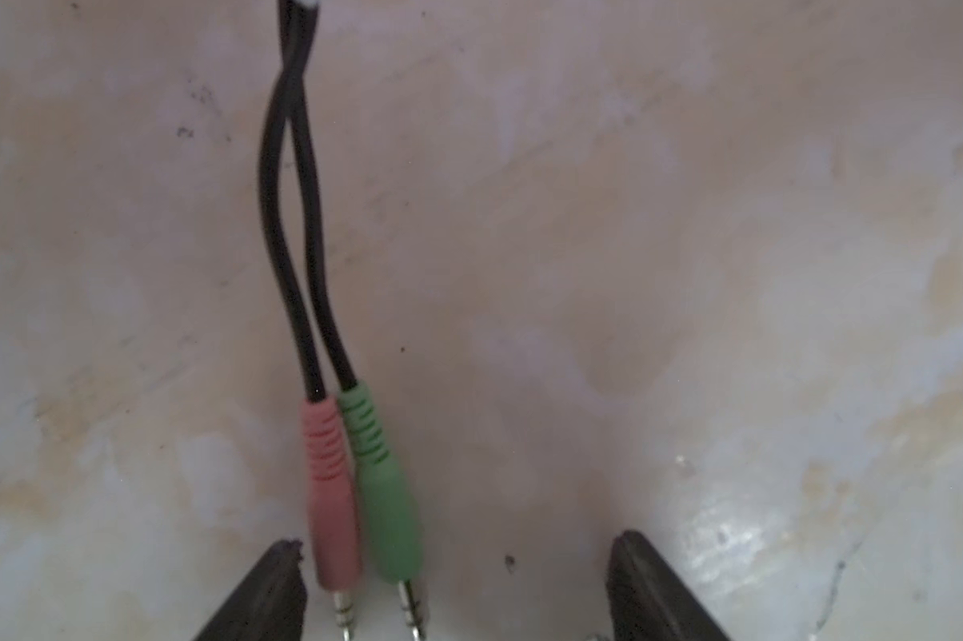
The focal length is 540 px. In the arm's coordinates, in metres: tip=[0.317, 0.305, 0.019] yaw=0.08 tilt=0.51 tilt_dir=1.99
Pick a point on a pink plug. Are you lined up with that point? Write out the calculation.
Pink plug: at (329, 503)
Where the gripper would land: (454, 542)
Offset right in the picture: about -0.021 m
Offset up in the picture: about 0.009 m
Picture right, in the arm's axes = (cos(yaw), sin(yaw)) = (cos(0.08), sin(0.08)) = (0.997, 0.080)
Picture up, in the arm's axes = (-sin(yaw), cos(yaw)) = (-0.080, 0.997)
Move = offset right * picture right + offset up * picture up = -0.021 * (0.997, 0.080) + 0.009 * (-0.080, 0.997) = (-0.022, 0.007) m
Target = tip + move = (0.317, 0.305) + (-0.022, 0.007) = (0.295, 0.312) m
Length of the move = sqrt((-0.022)^2 + 0.007^2) = 0.023 m
Lined up (within 0.02 m)? 0.023 >= 0.02, so no
